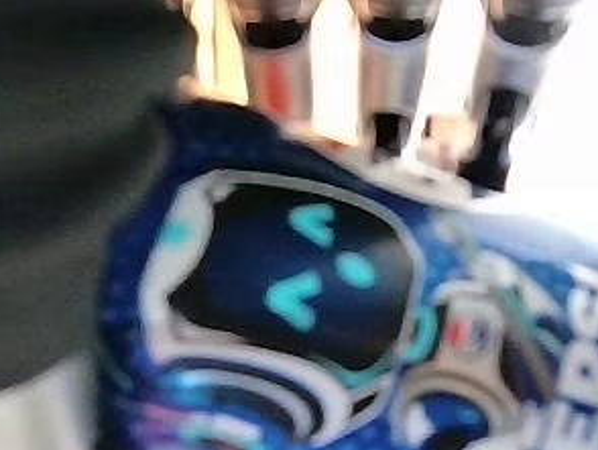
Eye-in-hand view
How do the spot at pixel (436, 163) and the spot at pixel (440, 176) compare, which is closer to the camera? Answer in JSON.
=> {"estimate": "spot at pixel (440, 176)"}
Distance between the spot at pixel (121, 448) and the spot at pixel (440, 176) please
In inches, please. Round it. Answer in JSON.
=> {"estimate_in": 3}
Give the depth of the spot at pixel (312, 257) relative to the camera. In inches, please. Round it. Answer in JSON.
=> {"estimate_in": 4}
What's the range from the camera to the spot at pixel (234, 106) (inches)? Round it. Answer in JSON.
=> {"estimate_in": 5}
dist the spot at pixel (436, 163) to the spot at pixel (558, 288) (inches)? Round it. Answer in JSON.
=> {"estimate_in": 3}
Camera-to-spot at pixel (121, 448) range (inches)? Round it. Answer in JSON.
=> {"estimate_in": 4}
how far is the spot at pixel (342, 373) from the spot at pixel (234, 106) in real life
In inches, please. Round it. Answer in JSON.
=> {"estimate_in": 2}
